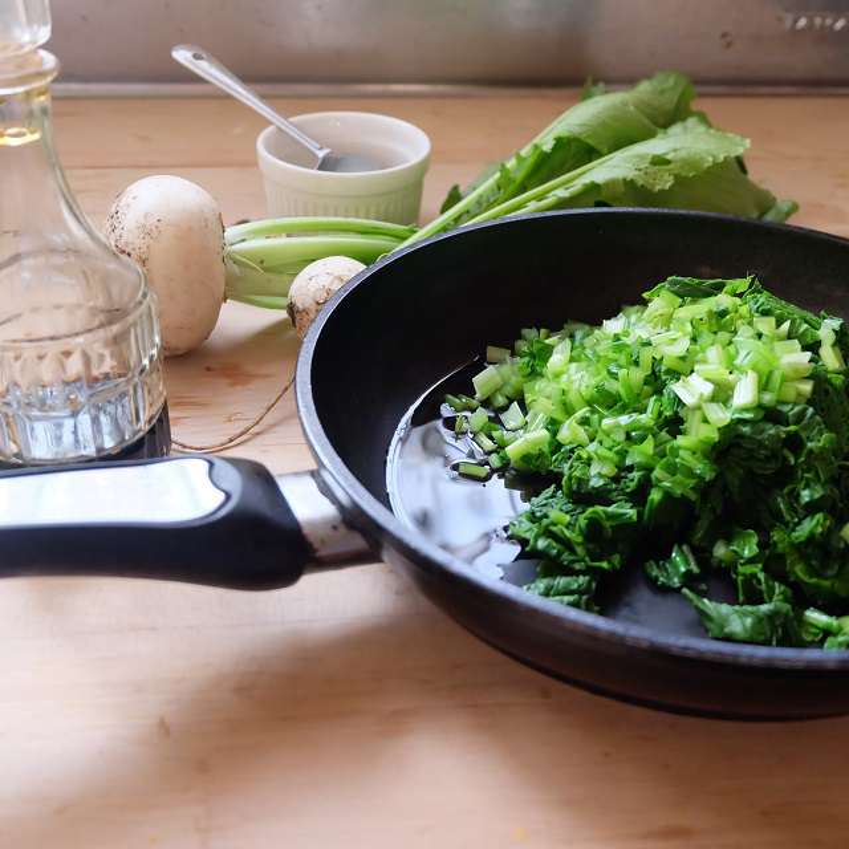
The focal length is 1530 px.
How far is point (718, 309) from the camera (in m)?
0.530
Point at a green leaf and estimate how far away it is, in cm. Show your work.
Position in the image: (572, 143)
Edges: (410, 239), (689, 82)
Apparent span = sqrt((689 - 410)**2 + (239 - 82)**2) = 320 px
True span ~ 13.5 cm
Distance = focal length * true span / apparent span = 1530 * 13.5 / 320 = 64.5 cm
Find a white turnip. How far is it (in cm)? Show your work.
Position in the image: (174, 254)
Edges: (151, 177), (200, 342)
Apparent span = sqrt((200 - 151)**2 + (342 - 177)**2) = 172 px
True span ~ 6.6 cm
Distance = focal length * true span / apparent span = 1530 * 6.6 / 172 = 58.7 cm
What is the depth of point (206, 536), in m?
0.447
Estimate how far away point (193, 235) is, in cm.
58.3
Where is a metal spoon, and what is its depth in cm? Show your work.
Position in the image: (264, 110)
Edges: (177, 47), (376, 169)
Apparent span = sqrt((376 - 177)**2 + (169 - 47)**2) = 233 px
True span ~ 10.7 cm
Distance = focal length * true span / apparent span = 1530 * 10.7 / 233 = 70.3 cm
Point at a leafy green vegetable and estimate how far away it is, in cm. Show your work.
Position in the image: (539, 178)
Edges: (226, 263), (746, 141)
Apparent span = sqrt((746 - 226)**2 + (263 - 141)**2) = 534 px
True span ~ 22.2 cm
Distance = focal length * true span / apparent span = 1530 * 22.2 / 534 = 63.6 cm
